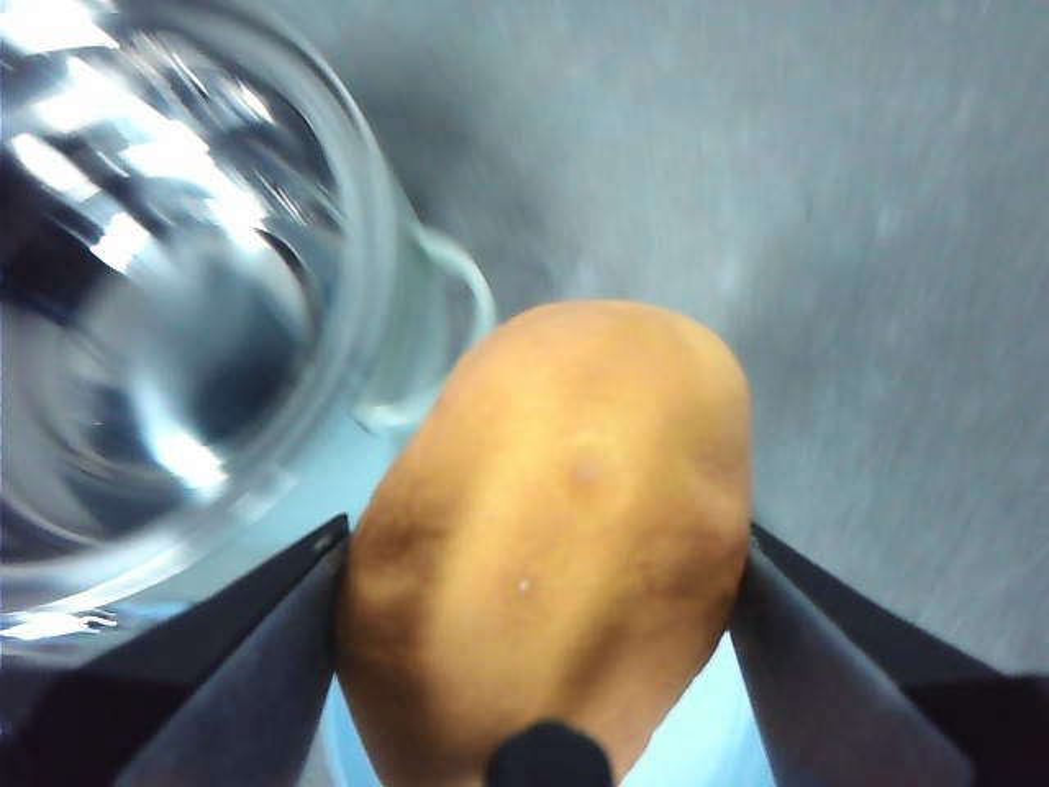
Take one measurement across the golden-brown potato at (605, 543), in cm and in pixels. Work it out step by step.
Physical size ≈ 5.9 cm
Endpoints: (351, 543), (748, 543)
Apparent size = 748 - 351 = 397 px
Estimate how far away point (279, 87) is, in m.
0.253
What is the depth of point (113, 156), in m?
0.309
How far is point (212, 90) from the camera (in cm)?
27.8
